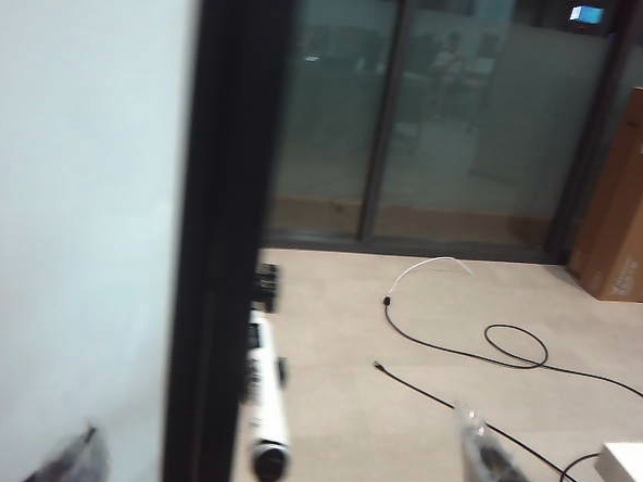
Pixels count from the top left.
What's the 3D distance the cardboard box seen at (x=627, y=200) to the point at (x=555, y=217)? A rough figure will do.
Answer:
0.4 m
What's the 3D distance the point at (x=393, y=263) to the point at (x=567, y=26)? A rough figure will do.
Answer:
1.4 m
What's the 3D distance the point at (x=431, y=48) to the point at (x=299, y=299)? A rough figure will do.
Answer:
1.3 m
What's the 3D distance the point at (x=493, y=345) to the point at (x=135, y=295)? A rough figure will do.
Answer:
2.0 m
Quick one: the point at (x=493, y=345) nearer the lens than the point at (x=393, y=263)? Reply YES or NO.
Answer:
YES.
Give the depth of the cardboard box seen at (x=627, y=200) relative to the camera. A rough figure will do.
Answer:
I'd estimate 2.4 m.
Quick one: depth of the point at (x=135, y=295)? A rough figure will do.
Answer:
About 0.2 m from the camera.
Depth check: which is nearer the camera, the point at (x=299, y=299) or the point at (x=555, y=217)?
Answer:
The nearer one is the point at (x=299, y=299).
